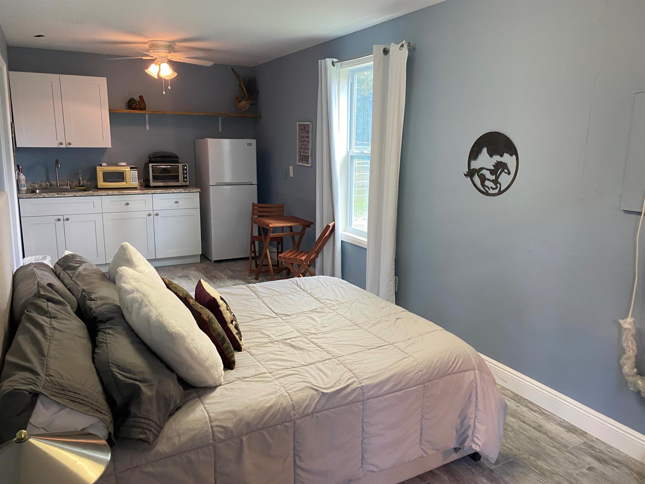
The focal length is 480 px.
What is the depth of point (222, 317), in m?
2.215
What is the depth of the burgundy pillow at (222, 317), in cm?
227.5
